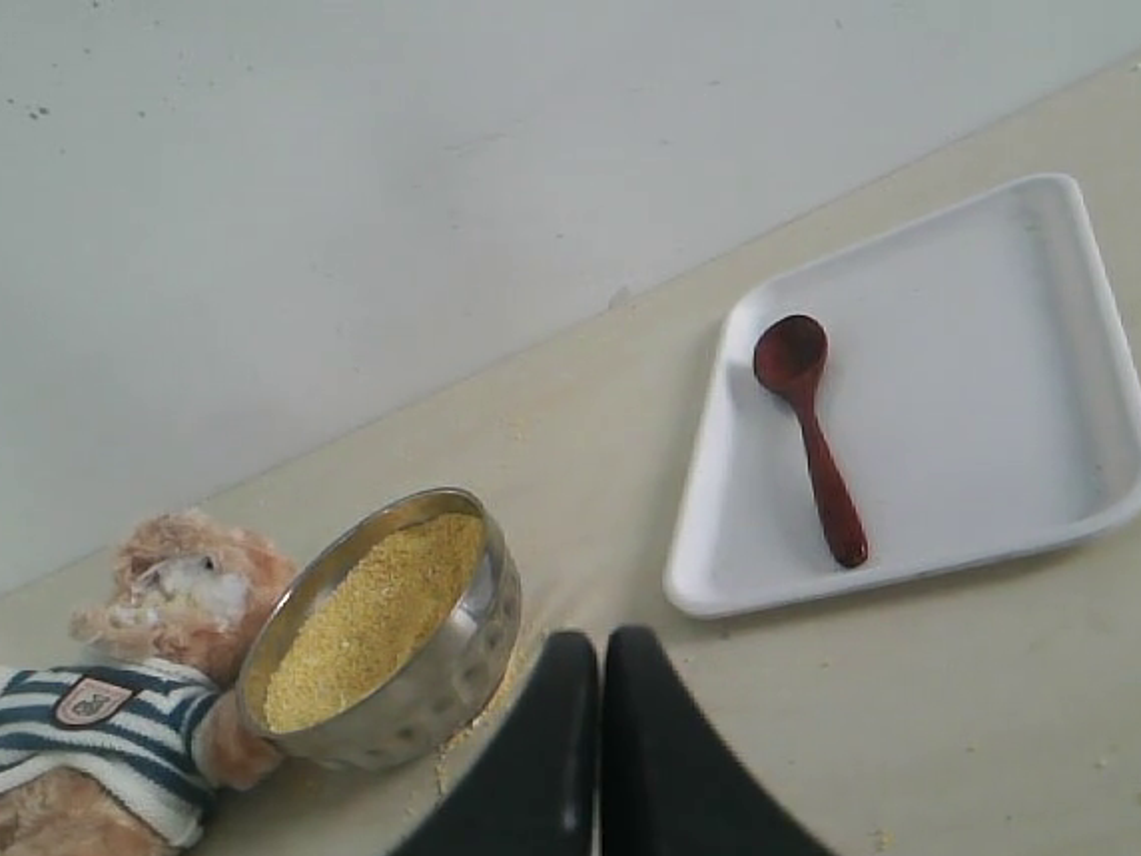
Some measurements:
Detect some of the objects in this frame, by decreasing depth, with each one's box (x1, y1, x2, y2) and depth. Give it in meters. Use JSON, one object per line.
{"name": "dark red wooden spoon", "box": [754, 315, 868, 569], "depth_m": 0.508}
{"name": "yellow grain", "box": [263, 515, 485, 732], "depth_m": 0.481}
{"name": "metal bowl", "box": [237, 487, 523, 770], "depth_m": 0.400}

